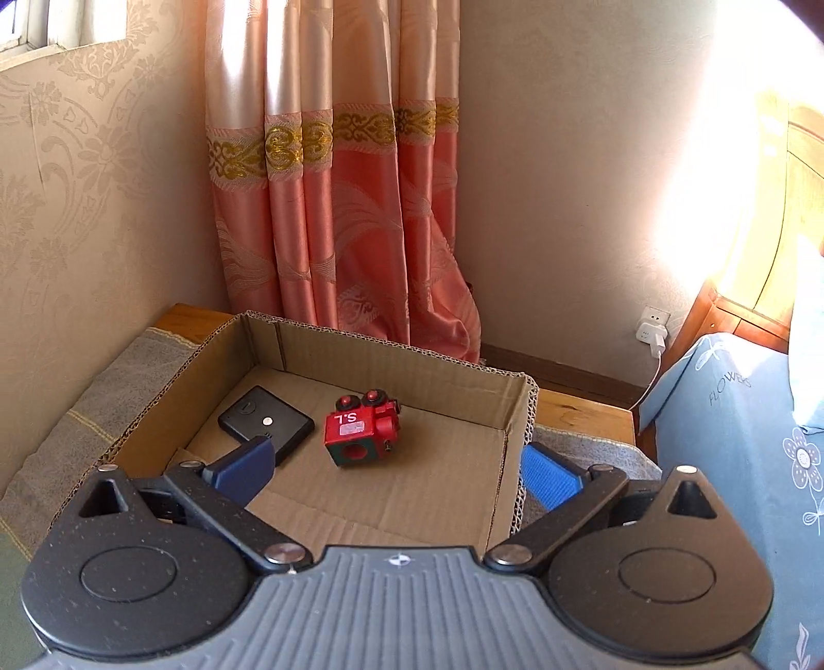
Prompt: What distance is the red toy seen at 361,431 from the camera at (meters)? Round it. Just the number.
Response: 0.26

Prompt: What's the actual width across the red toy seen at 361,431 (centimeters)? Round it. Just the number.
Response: 6

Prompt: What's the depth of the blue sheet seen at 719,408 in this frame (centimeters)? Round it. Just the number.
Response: 55

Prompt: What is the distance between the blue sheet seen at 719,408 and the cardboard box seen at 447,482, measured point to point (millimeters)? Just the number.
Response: 651

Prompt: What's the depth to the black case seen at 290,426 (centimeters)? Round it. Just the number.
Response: 29

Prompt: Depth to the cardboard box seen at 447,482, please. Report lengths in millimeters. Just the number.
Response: 271

